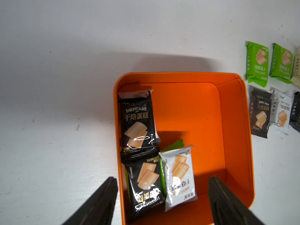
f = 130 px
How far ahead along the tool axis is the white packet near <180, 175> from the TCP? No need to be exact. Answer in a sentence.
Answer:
Only counting the approach direction, the white packet near <180, 175> is forward of the fingertip plane by 6 centimetres.
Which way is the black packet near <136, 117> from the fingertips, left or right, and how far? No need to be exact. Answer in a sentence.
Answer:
The sideways correction needed to align the end effector with the black packet near <136, 117> is 3 centimetres to the left.
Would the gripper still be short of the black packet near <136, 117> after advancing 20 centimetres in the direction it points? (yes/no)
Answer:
no
